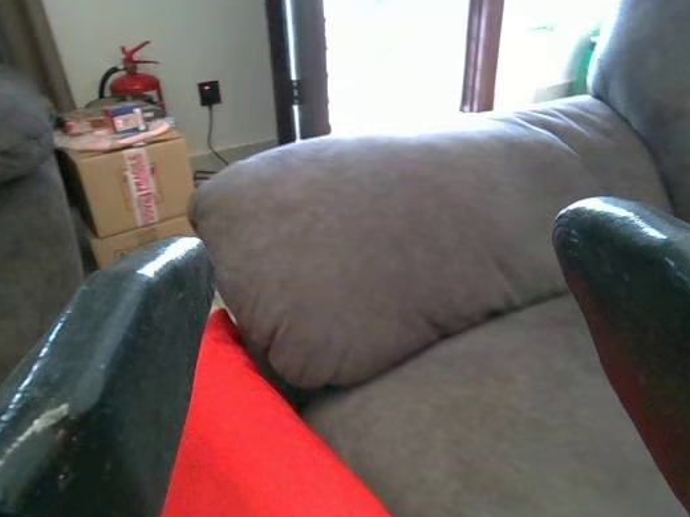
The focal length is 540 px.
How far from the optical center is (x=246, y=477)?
13.70 inches

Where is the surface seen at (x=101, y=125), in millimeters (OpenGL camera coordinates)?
(-547, 298, -1174)

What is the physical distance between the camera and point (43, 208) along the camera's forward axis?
2.869 ft

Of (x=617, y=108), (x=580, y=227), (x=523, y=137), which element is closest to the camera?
(x=580, y=227)

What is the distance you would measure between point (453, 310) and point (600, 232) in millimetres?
425

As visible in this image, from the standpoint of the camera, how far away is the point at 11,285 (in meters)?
0.892

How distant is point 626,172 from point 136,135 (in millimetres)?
925

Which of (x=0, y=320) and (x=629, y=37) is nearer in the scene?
(x=629, y=37)

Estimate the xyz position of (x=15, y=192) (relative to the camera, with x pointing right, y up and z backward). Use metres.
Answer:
(-0.537, 0.107, -0.846)

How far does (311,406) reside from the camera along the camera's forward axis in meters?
0.473

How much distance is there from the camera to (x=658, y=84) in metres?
0.672

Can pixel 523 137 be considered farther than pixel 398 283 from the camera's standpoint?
Yes

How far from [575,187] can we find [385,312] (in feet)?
0.946

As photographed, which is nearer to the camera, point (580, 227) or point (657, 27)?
point (580, 227)

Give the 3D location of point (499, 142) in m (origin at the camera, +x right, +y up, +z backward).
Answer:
(0.176, 0.132, -0.610)

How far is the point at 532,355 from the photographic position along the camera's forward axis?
1.548ft

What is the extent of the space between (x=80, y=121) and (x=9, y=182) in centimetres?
39.2

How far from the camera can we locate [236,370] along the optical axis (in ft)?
1.454

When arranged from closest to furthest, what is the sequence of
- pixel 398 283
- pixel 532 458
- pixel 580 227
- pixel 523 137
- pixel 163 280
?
pixel 163 280
pixel 580 227
pixel 532 458
pixel 398 283
pixel 523 137

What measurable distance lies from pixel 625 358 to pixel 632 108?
738 millimetres

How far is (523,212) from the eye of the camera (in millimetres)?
559

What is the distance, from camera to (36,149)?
2.750 feet

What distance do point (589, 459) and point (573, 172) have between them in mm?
356
